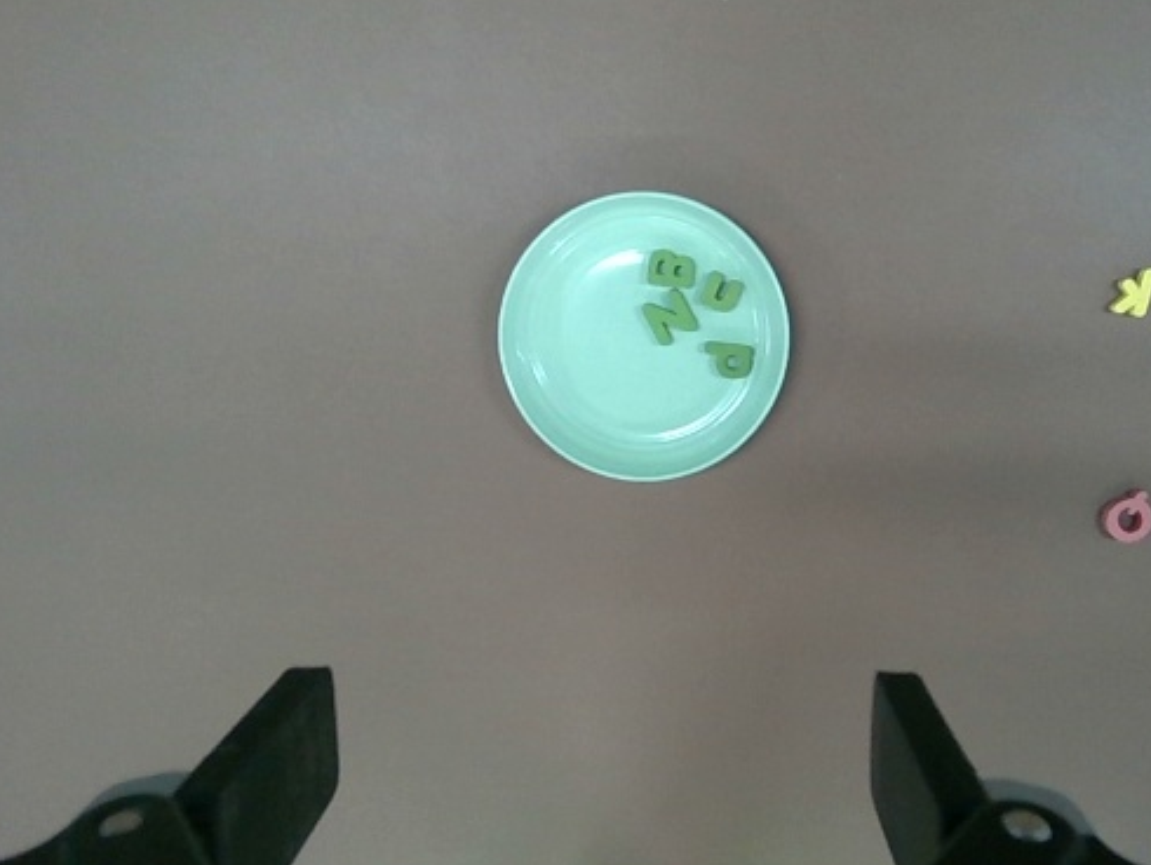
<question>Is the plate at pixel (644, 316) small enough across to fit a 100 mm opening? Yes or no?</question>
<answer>no</answer>
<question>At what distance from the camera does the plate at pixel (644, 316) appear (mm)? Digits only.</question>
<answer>641</answer>
